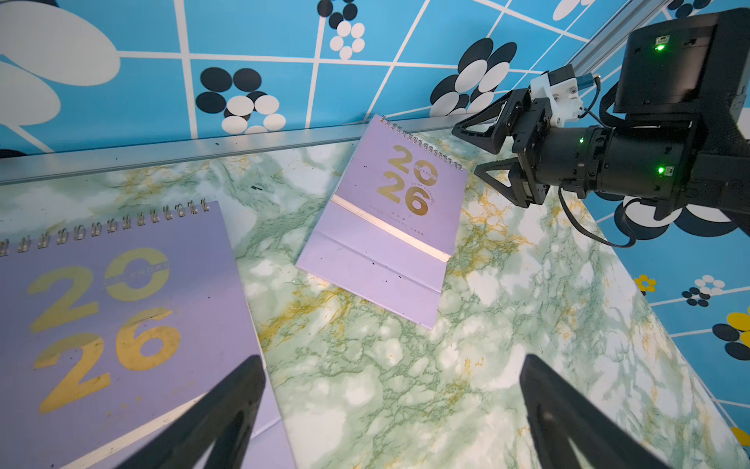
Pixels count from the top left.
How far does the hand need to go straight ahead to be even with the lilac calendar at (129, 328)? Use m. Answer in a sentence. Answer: In the gripper's forward direction, the gap from the tips to the lilac calendar at (129, 328) measures 0.062 meters.
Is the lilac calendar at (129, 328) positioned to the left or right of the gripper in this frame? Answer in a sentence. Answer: The lilac calendar at (129, 328) lies to the gripper's left.
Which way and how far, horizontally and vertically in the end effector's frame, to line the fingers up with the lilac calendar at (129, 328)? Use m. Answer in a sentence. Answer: To center the lilac calendar at (129, 328) on the tool axis, the gripper moves 0.171 meters to the left and 0.049 meters down.
